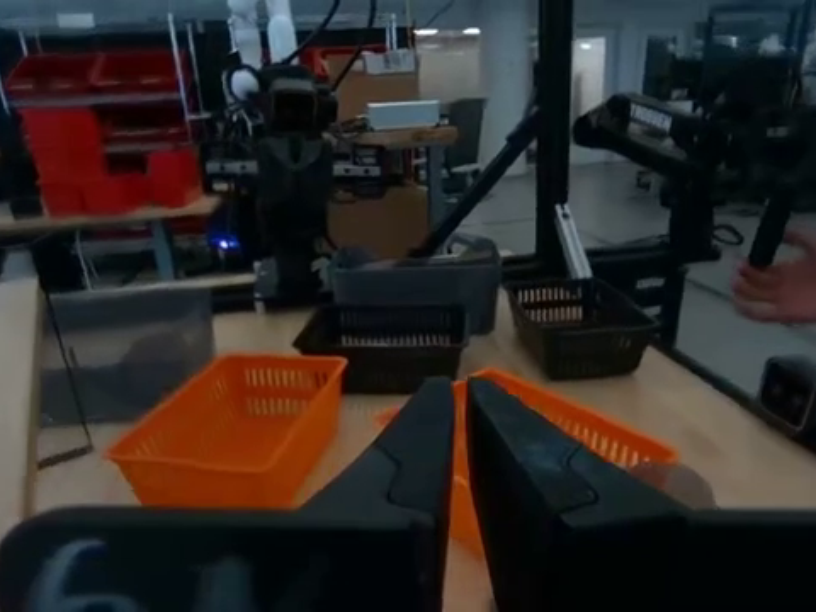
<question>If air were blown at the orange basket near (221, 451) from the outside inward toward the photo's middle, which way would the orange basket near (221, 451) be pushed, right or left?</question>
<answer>right</answer>
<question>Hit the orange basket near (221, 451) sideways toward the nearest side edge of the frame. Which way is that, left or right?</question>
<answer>left</answer>
